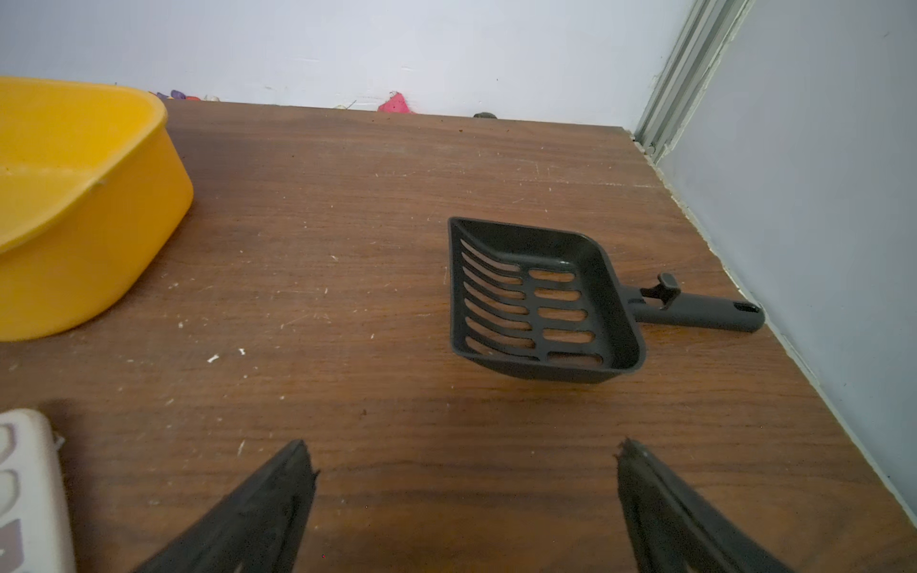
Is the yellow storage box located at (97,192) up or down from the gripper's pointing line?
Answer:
Up.
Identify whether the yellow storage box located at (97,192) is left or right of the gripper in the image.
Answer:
Left.
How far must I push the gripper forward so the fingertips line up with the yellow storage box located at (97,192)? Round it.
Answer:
Around 10 centimeters.
